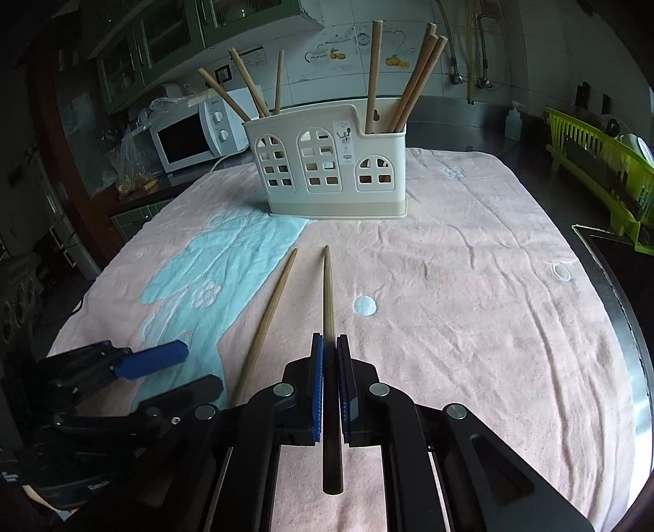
Prompt: does the spot at pixel column 349, row 277 sit closer to the lens than the spot at pixel column 145, row 411 does
Answer yes or no.
Response: No.

Prompt: The spot at pixel column 348, row 220 is how far from the camera? A rough figure will do.
Response: Maybe 31 cm.

Prompt: Please report the distance between the lens and the spot at pixel column 425, row 385. A rough figure will do.
Response: It's 15 cm away.

Prompt: Need depth of the spot at pixel column 156, row 329 from the camera. A rough figure will do.
Response: It's roughly 23 cm from the lens.

